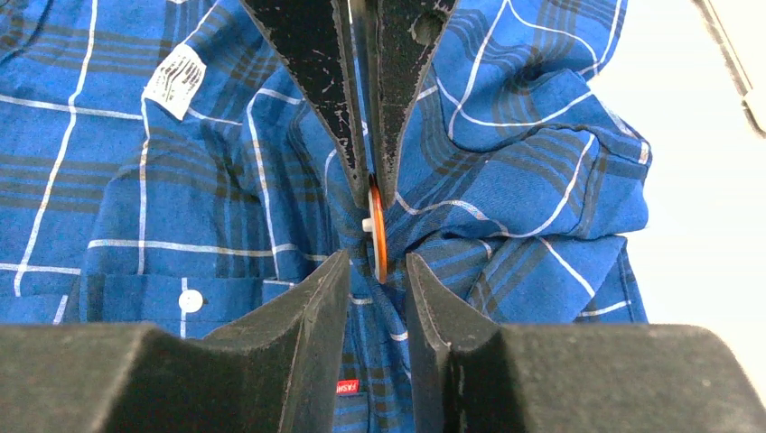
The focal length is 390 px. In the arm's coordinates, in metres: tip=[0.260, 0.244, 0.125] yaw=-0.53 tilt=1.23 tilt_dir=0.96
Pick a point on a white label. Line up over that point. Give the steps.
White label: at (173, 85)
Going straight down, the gripper lands at: (375, 263)
Offset right in the picture ≈ -0.118 m
Offset up in the picture ≈ 0.130 m
Picture right, in the arm's axes = (cos(yaw), sin(yaw)) = (cos(-0.53), sin(-0.53)) = (0.863, -0.506)
Picture up, in the arm's axes = (-sin(yaw), cos(yaw)) = (0.506, 0.863)
Move = offset right · picture right + offset up · picture up = -0.118 · (0.863, -0.506) + 0.130 · (0.506, 0.863) = (-0.036, 0.172) m
Target = tip + move = (0.260, 0.244) + (-0.036, 0.172) = (0.224, 0.416) m
Length of the move = √((-0.036)² + 0.172²) = 0.176 m
Already lined up (within 0.02 m)? 0.176 ≥ 0.02, so no
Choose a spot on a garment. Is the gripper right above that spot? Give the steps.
Garment: at (161, 205)
Going straight down, the gripper lands at: (375, 263)
Offset right in the picture ≈ -0.111 m
Offset up in the picture ≈ 0.050 m
Picture right, in the arm's axes = (cos(yaw), sin(yaw)) = (cos(-0.53), sin(-0.53)) = (0.863, -0.506)
Picture up, in the arm's axes = (-sin(yaw), cos(yaw)) = (0.506, 0.863)
Move = offset right · picture right + offset up · picture up = -0.111 · (0.863, -0.506) + 0.050 · (0.506, 0.863) = (-0.070, 0.099) m
Target = tip + move = (0.260, 0.244) + (-0.070, 0.099) = (0.190, 0.343) m
Length of the move = √((-0.070)² + 0.099²) = 0.121 m
Lined up (within 0.02 m)? 0.121 ≥ 0.02, so no
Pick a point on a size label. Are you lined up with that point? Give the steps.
Size label: at (347, 385)
Going straight down, the gripper lands at: (375, 263)
Offset right in the picture ≈ 0.001 m
Offset up in the picture ≈ -0.049 m
Picture right, in the arm's axes = (cos(yaw), sin(yaw)) = (cos(-0.53), sin(-0.53)) = (0.863, -0.506)
Picture up, in the arm's axes = (-sin(yaw), cos(yaw)) = (0.506, 0.863)
Move = offset right · picture right + offset up · picture up = 0.001 · (0.863, -0.506) + (-0.049) · (0.506, 0.863) = (-0.024, -0.043) m
Target = tip + move = (0.260, 0.244) + (-0.024, -0.043) = (0.236, 0.201) m
Length of the move = √((-0.024)² + (-0.043)²) = 0.049 m
Lined up (within 0.02 m)? 0.049 ≥ 0.02, so no
